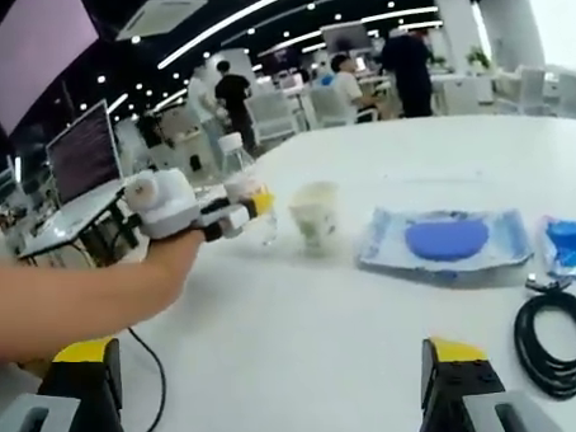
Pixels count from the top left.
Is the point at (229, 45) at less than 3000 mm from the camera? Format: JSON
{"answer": false}

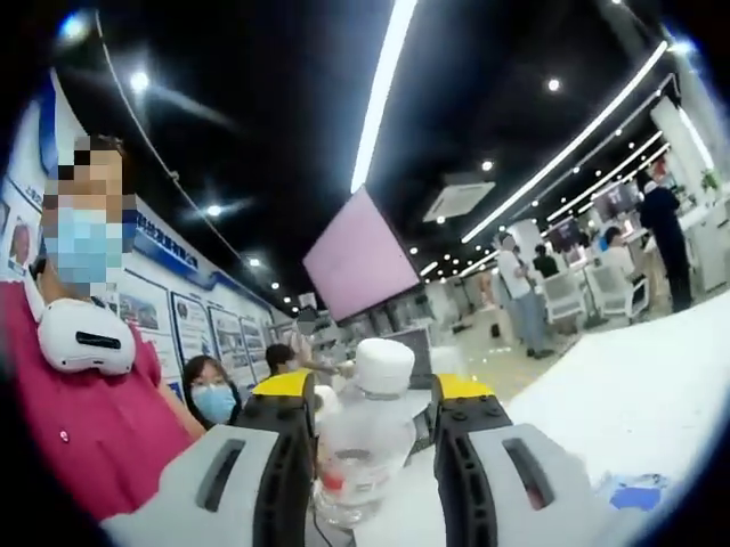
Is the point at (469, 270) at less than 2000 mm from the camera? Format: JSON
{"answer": false}

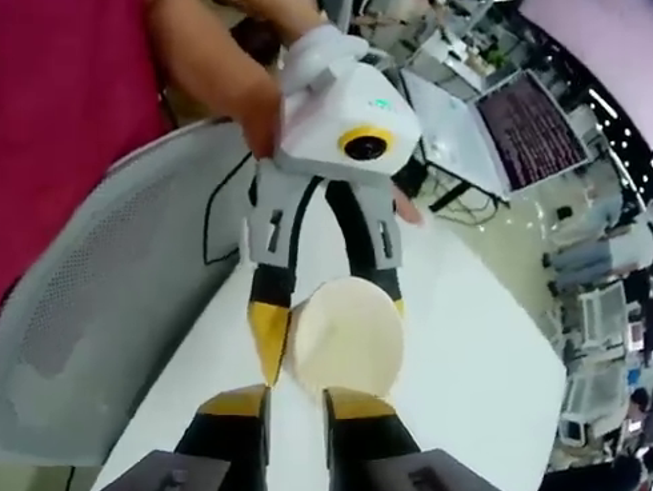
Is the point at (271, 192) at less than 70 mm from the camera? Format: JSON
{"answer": false}

